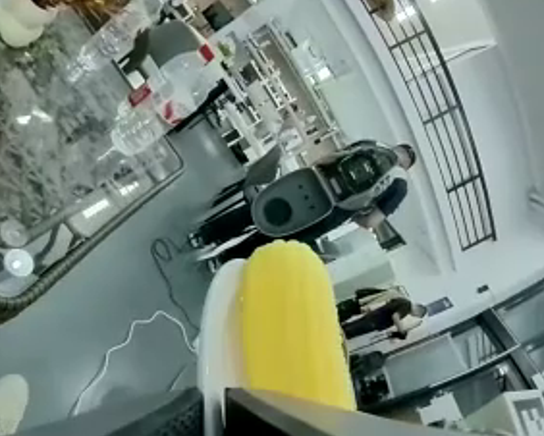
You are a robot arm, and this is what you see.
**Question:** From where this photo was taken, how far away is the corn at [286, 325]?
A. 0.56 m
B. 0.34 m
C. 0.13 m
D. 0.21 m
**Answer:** C

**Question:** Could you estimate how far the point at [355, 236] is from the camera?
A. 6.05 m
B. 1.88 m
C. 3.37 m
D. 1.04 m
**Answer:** A

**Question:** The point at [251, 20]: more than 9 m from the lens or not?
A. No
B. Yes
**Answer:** A

